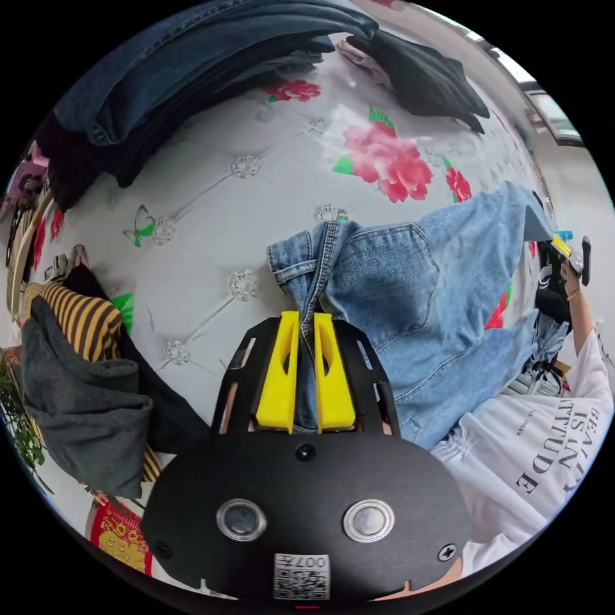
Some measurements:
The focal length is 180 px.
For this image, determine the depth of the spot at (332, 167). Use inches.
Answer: The spot at (332, 167) sits about 6.7 inches away.
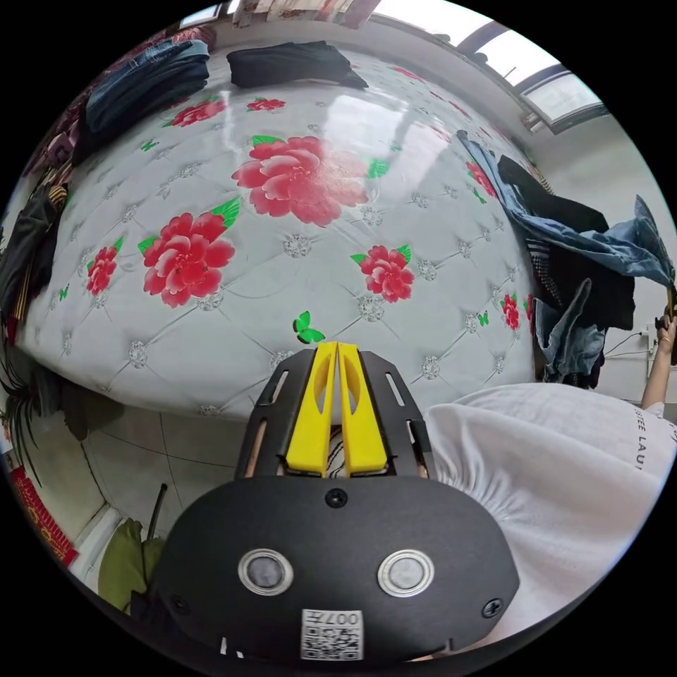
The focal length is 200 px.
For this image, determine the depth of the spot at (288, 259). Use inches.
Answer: The spot at (288, 259) sits about 8.3 inches away.
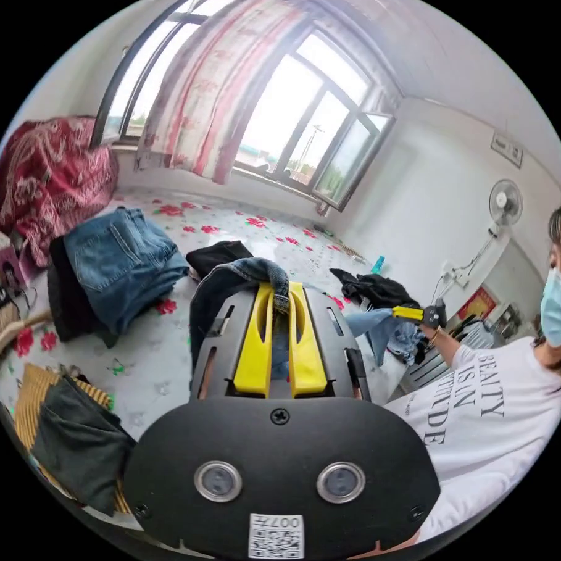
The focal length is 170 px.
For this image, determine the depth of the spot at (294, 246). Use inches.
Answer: The spot at (294, 246) sits about 58.4 inches away.
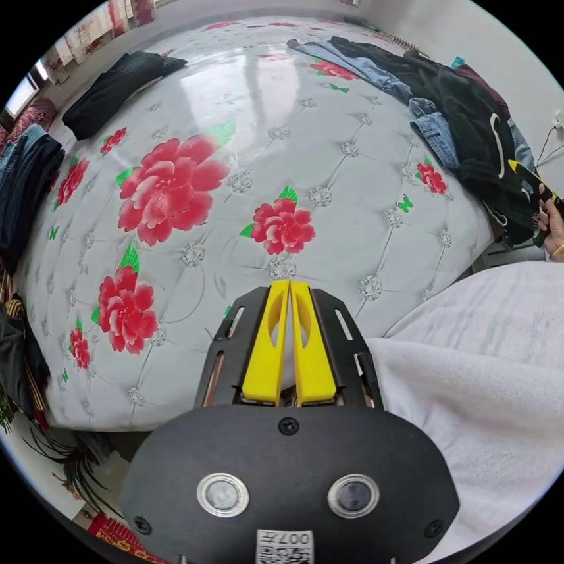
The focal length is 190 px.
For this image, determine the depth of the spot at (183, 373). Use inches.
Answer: The spot at (183, 373) sits about 8.0 inches away.
